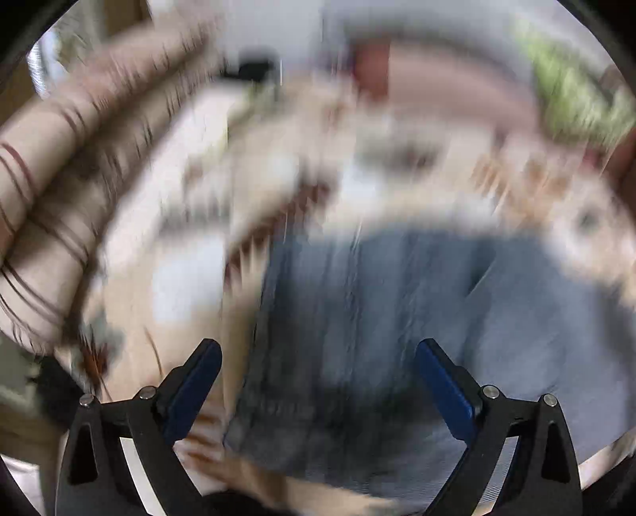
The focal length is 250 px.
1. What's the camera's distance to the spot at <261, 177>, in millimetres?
227 millimetres
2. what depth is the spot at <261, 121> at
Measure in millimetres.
408 millimetres
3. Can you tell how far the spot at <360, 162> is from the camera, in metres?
0.295 metres
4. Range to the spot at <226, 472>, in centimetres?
11.4 centimetres
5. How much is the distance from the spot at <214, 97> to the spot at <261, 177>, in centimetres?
31.4 centimetres
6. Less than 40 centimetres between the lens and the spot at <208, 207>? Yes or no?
yes
